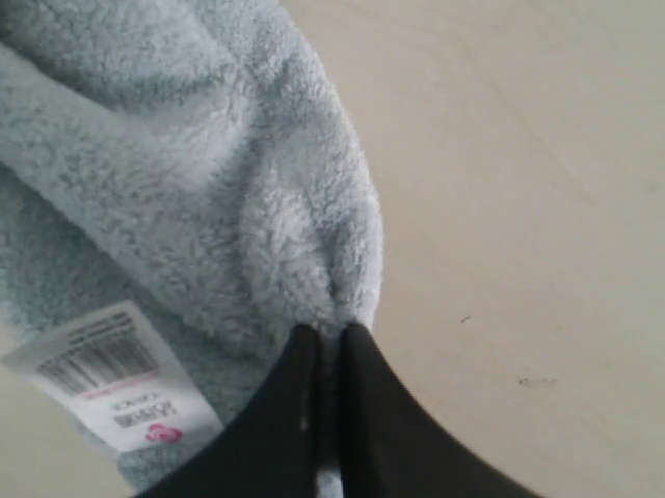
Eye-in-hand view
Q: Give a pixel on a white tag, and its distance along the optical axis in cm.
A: (114, 379), 12.9 cm
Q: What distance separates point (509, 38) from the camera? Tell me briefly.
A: Its depth is about 13.2 cm.
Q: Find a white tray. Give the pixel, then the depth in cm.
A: There isn't a white tray in this view.
